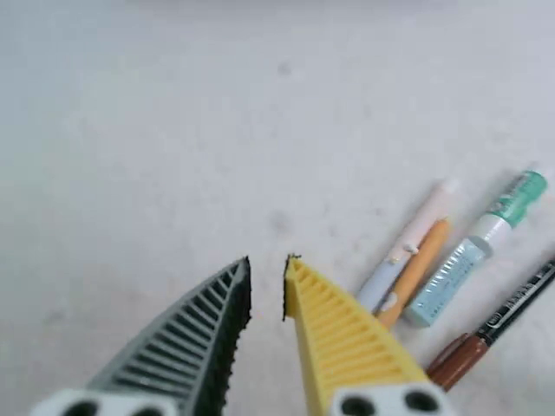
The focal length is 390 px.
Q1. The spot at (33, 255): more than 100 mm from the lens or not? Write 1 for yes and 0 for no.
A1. 1

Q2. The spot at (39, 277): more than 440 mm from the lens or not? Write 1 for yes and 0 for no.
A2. 0

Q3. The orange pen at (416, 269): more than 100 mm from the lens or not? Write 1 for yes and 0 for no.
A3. 1

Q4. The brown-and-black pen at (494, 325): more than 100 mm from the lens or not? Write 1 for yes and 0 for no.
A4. 1

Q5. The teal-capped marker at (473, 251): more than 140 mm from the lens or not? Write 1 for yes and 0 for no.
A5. 1

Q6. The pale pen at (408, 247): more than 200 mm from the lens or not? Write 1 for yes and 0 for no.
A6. 1

